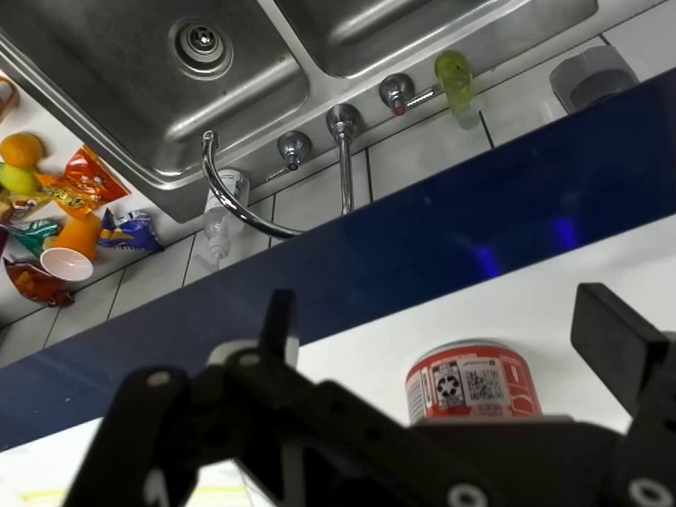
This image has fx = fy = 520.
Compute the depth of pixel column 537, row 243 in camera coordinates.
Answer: 19.4 cm.
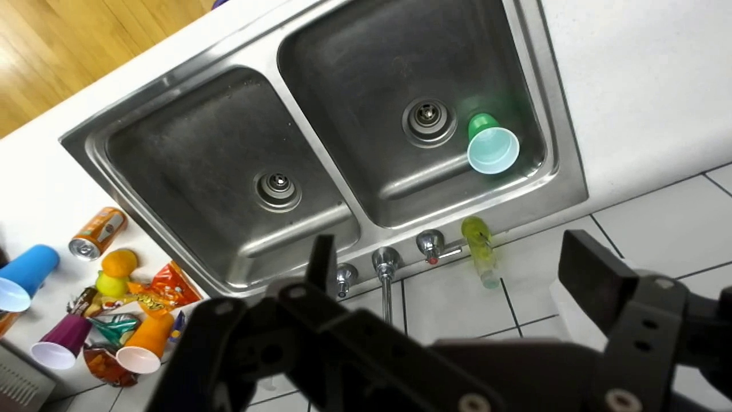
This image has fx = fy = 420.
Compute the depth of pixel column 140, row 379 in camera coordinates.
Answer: 107.0 cm.
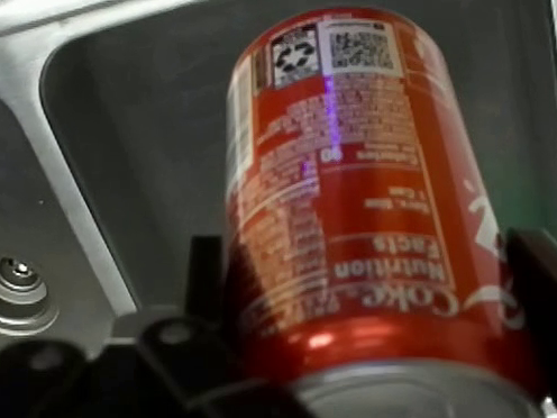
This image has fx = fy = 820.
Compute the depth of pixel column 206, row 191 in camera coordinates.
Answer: 75.2 cm.
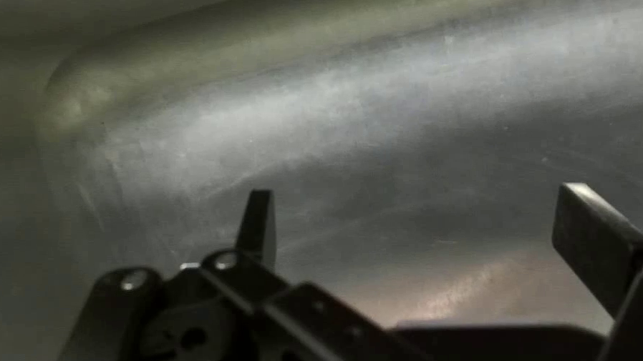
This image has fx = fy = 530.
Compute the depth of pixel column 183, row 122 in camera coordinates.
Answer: 24.0 cm.
